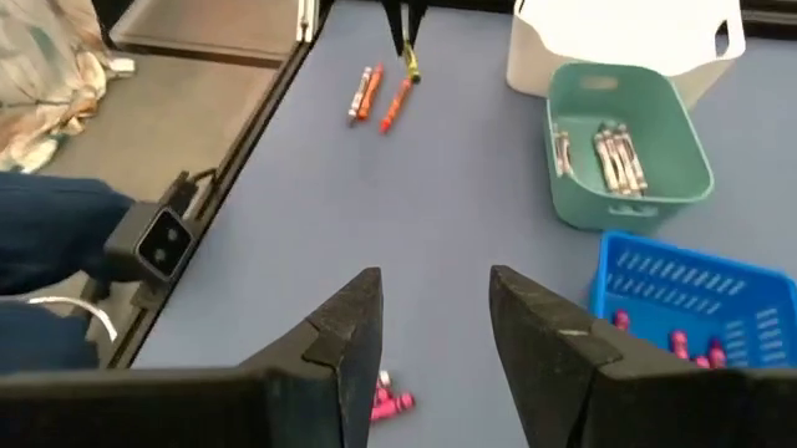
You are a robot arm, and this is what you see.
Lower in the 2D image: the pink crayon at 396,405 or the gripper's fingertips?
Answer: the pink crayon at 396,405
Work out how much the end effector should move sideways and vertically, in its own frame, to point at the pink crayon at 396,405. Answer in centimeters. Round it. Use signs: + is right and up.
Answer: (-1, -14)
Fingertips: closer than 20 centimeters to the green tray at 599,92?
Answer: no
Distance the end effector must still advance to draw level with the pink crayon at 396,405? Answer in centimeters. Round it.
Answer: 10
